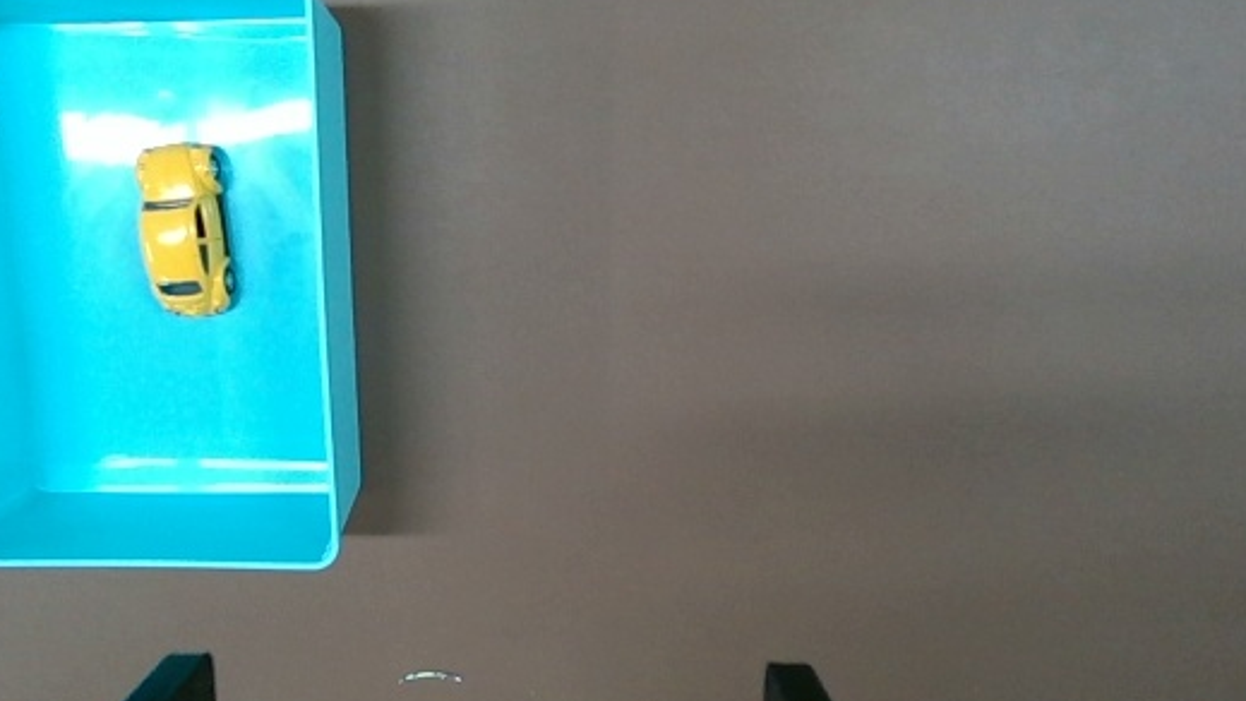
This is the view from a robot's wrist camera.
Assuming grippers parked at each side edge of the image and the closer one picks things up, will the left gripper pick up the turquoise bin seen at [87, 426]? yes
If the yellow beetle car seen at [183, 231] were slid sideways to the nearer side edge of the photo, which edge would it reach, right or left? left
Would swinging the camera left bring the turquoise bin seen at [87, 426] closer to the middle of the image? yes
